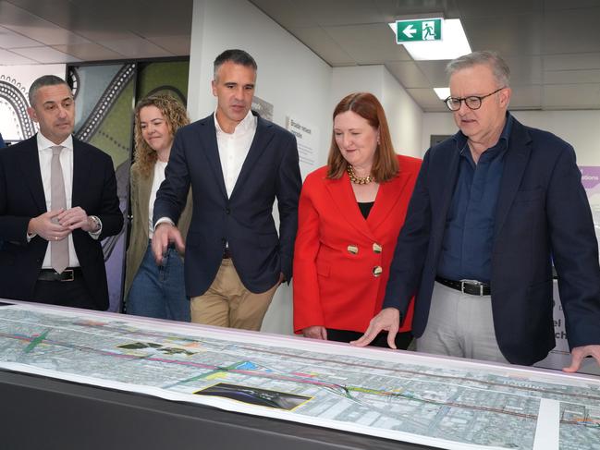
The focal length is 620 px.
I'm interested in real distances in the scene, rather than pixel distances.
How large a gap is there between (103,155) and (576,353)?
2.12 meters

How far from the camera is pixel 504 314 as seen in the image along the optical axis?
6.04ft

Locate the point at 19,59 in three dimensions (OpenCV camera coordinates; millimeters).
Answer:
(-3504, -2070, 7796)

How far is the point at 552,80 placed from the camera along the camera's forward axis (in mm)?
7345

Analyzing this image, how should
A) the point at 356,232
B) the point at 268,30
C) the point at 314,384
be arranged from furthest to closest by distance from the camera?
the point at 268,30
the point at 356,232
the point at 314,384

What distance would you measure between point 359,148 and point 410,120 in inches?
263

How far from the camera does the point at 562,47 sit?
19.9ft

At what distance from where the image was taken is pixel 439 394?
1089 mm

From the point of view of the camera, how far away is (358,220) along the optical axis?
2295mm

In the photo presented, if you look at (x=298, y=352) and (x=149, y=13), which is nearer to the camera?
(x=298, y=352)

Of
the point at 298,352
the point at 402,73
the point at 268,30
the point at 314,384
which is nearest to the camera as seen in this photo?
the point at 314,384

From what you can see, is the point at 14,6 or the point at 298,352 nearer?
the point at 298,352

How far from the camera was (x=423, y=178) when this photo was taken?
2107 mm

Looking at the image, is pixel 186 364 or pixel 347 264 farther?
pixel 347 264

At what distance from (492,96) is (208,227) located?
1.22 m

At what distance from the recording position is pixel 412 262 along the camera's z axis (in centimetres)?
204

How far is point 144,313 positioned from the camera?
9.85 ft

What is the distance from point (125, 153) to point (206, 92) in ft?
9.65

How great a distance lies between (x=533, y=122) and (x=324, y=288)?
7.54 m

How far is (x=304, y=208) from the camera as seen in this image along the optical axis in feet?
7.98

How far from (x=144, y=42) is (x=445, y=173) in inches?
215

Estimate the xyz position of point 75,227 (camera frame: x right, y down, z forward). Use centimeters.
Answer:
(-89, 1, 246)

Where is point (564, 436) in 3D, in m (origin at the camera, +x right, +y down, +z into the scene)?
(0.37, 0.30, 0.88)
